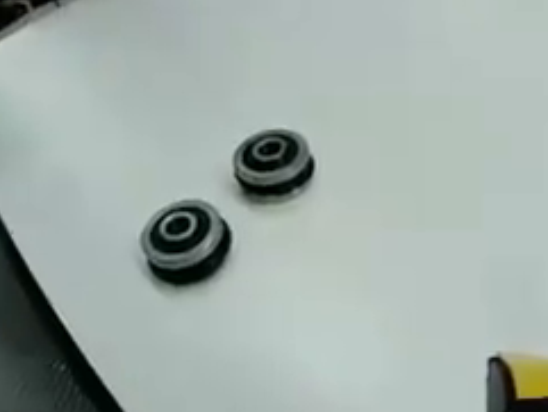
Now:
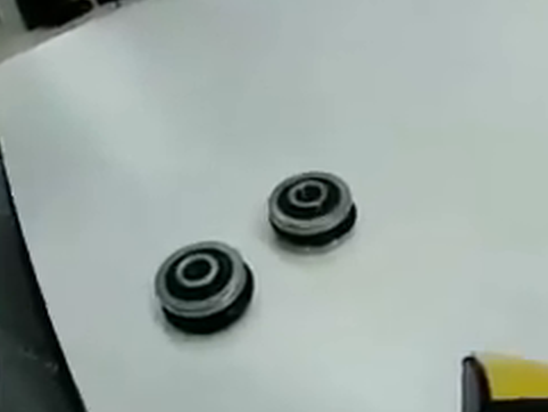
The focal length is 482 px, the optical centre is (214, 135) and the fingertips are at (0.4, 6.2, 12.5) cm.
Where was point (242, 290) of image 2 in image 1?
[220, 241]
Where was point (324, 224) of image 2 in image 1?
[285, 174]
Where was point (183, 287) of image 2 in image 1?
[166, 242]
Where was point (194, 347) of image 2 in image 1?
[181, 295]
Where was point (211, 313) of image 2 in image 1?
[194, 263]
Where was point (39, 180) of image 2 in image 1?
[10, 172]
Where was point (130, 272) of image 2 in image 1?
[114, 234]
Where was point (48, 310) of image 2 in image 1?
[39, 284]
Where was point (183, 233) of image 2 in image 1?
[158, 196]
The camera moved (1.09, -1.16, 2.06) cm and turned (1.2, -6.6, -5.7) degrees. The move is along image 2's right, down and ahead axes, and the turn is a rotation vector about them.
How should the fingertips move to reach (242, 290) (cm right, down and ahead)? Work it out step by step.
Match in image 1: (220, 241)
Lens distortion: too large to triangulate
Depth ≈ 19.8 cm
Right of the camera ≈ 1.2 cm
Down from the camera ≈ 6.6 cm
Offset = (right, down, depth) - fingertips = (1.2, 6.6, 19.8) - (0.4, 6.2, 12.5) = (0.8, 0.4, 7.3) cm
Between the fingers? no
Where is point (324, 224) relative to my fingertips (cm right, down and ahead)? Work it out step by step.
Match in image 1: (285, 174)
Lens distortion: too large to triangulate
Depth ≈ 21.6 cm
Right of the camera = (x - centre x) * depth / focal length = (324 - 214) * 21.6 / 482 = 4.9 cm
Down from the camera = (y - centre y) * depth / focal length = (224 - 135) * 21.6 / 482 = 4.0 cm
Offset = (right, down, depth) - fingertips = (4.9, 4.0, 21.6) - (0.4, 6.2, 12.5) = (4.5, -2.2, 9.1) cm
Between the fingers? no
